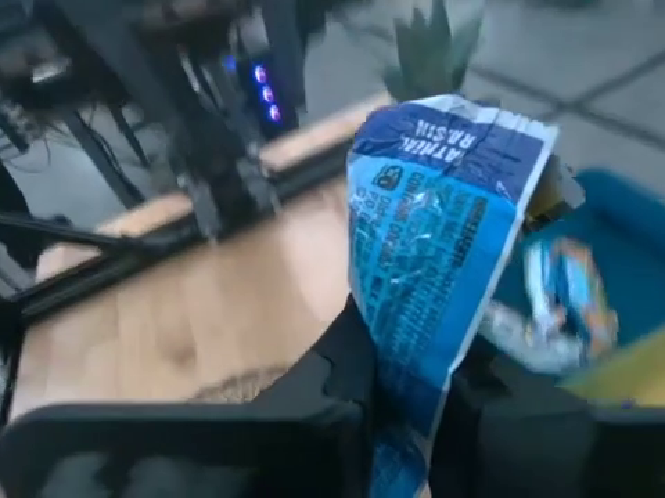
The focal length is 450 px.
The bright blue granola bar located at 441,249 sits 7.1cm from the camera.
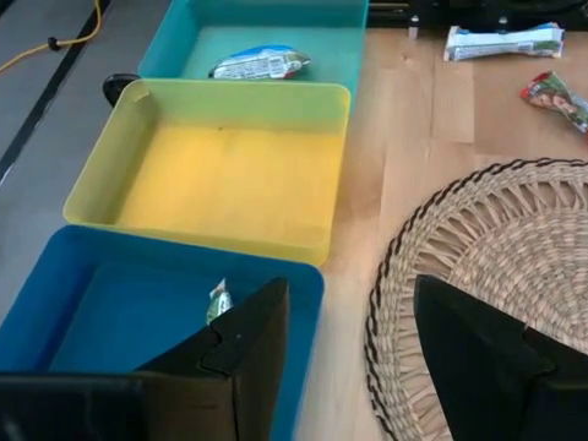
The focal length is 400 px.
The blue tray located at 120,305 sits 39.6cm from the camera.
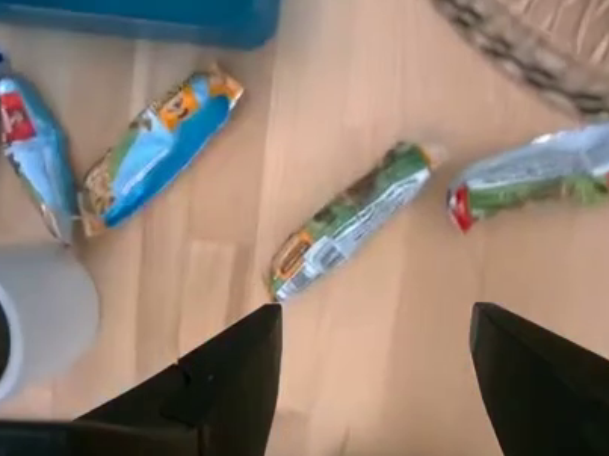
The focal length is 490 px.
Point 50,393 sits 34.8cm from the camera.
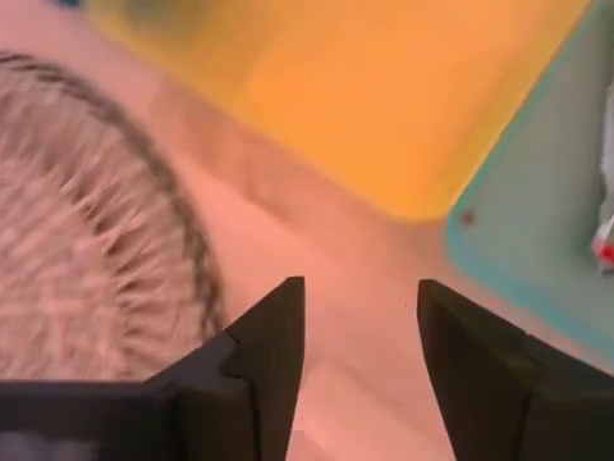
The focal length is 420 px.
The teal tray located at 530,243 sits 19.9cm from the camera.
